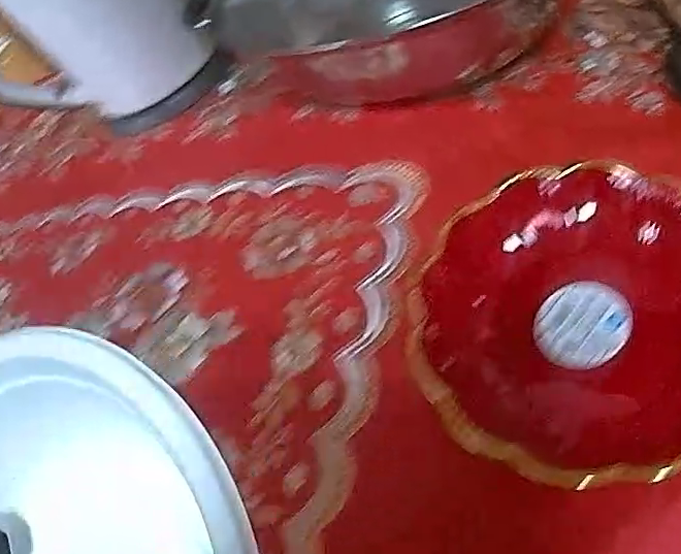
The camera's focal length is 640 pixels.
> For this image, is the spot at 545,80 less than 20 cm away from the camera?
no
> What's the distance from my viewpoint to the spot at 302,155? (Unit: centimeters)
Roughly 44.2 cm.
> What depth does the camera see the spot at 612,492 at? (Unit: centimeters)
Its depth is about 23.5 cm.
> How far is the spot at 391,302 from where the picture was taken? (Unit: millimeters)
Its depth is about 335 mm.
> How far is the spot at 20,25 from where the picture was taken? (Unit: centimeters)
That's 48.0 cm.
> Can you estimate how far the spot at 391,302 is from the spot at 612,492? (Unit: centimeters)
Somewhere around 15.0 cm.
